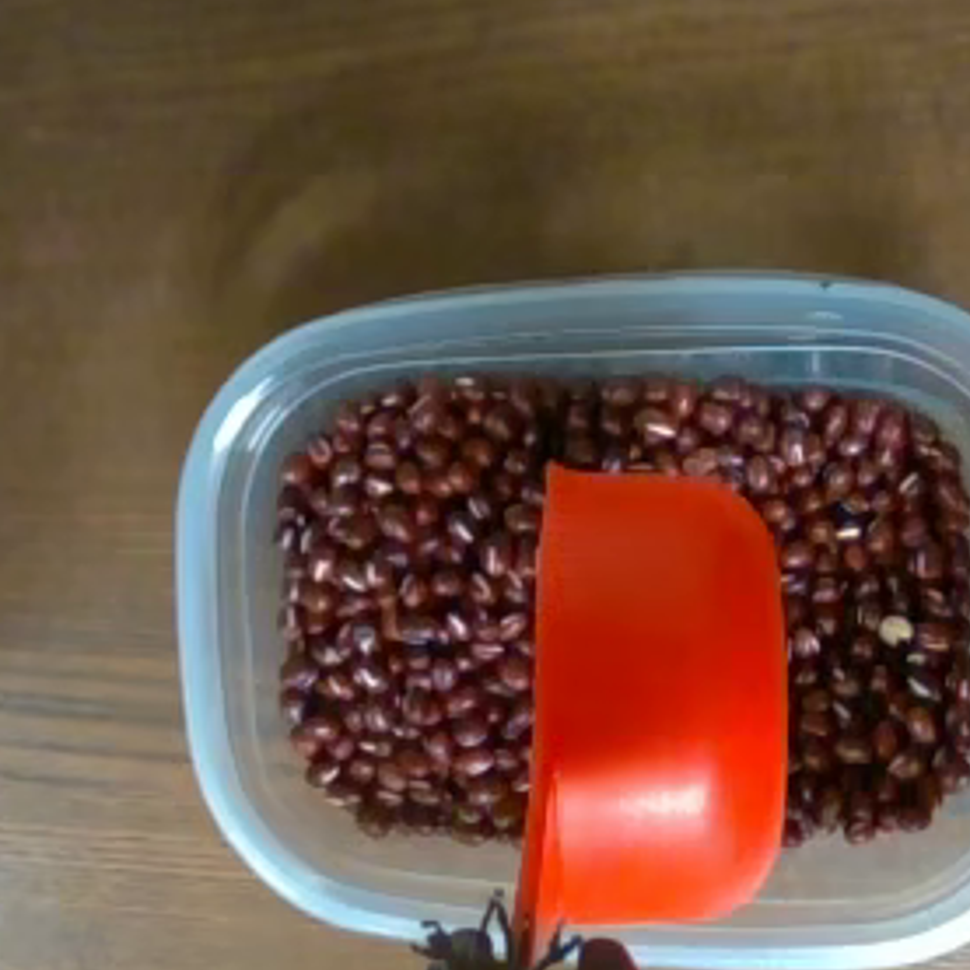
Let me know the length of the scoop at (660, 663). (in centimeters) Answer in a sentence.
The object referred to as the scoop at (660, 663) is roughly 5.0 cm long.

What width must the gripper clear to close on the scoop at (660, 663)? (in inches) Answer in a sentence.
To fit around the scoop at (660, 663), the fingers should spread 1.1 in.

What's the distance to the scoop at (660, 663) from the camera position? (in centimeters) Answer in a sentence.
The z-distance from the camera to the scoop at (660, 663) is 12.0 cm.

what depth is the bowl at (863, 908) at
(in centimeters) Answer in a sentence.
Seen from the camera, the bowl at (863, 908) lies at a depth of 19.4 cm.

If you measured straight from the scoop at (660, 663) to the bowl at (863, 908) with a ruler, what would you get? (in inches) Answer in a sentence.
A string stretched from the scoop at (660, 663) to the bowl at (863, 908) would measure 3.8 in.

